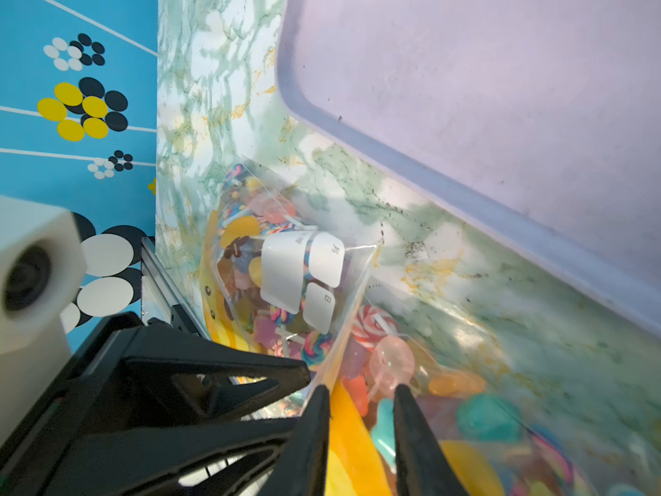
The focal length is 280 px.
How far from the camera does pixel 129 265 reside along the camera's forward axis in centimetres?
55.9

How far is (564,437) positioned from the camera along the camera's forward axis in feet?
0.324

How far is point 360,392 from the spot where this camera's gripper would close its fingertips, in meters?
0.035

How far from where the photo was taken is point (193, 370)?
0.139 meters

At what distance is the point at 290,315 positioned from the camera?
174 mm

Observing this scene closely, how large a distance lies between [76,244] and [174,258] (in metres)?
0.368

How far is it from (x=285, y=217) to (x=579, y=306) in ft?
0.516

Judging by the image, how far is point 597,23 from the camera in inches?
3.22

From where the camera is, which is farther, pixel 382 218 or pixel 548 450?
pixel 382 218

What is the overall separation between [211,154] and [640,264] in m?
0.340

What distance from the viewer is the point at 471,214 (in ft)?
0.371

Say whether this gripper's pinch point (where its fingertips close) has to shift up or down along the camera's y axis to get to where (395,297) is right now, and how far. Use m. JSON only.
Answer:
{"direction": "up", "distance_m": 0.024}

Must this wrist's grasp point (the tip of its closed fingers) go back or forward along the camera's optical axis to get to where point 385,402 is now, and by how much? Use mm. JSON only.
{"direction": "forward", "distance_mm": 24}

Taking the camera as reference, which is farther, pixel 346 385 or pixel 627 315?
pixel 346 385

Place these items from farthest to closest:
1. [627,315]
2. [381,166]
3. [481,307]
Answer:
[381,166] > [481,307] > [627,315]

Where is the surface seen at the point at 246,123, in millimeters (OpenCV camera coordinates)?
(-74, -104, 252)

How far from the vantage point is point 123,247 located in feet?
1.771

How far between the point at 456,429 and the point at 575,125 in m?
0.108

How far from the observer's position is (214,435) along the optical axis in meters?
0.113

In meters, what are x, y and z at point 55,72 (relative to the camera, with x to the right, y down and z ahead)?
(-0.377, -0.226, 0.411)

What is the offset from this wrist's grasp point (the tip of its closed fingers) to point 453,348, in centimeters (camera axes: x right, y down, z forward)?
(5.0, -0.5, 3.1)

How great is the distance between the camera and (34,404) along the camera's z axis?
0.382ft

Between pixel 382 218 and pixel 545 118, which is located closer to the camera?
pixel 545 118

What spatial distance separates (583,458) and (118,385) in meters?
0.188

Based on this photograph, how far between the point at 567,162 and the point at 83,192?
0.615 metres

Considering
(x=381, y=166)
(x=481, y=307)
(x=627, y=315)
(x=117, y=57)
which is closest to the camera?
(x=627, y=315)

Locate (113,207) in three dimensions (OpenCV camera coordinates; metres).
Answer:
(-0.370, -0.066, 0.508)
